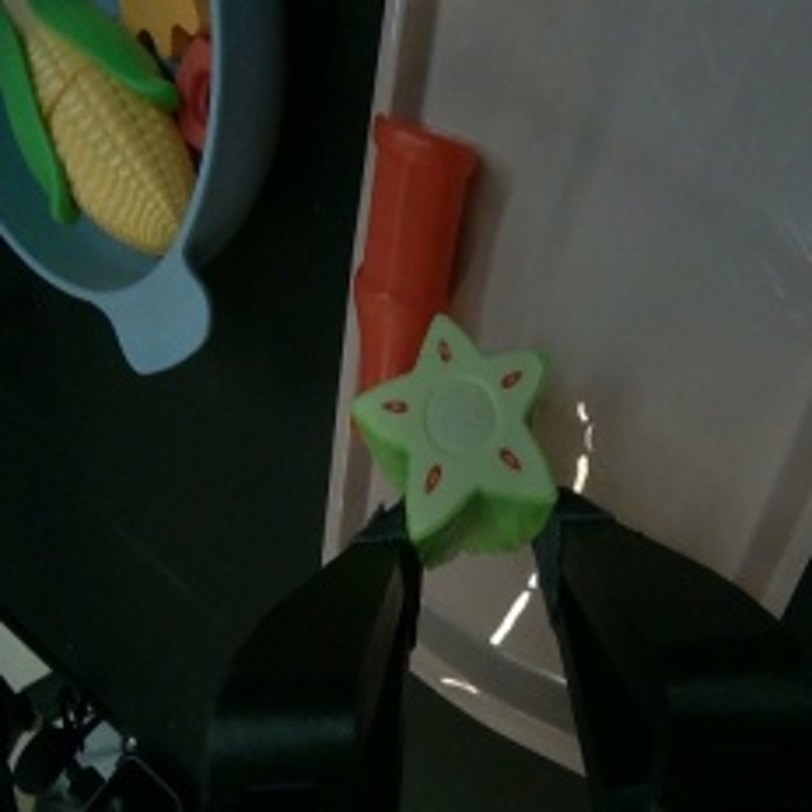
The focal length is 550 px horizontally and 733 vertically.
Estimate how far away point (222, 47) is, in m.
0.14
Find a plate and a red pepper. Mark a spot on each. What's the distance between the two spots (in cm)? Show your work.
Plate: pixel (719, 281), depth ≈ 14.9 cm
Red pepper: pixel (414, 239), depth ≈ 15.5 cm
Offset across the image ≈ 8.4 cm
Depth offset = 15.5 − 14.9 = 0.6 cm
Distance = √(offset across the image² + depth offset²) = √(8.4² + 0.6²) = 8.4 cm
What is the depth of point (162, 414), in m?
0.24
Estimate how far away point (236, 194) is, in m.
0.17
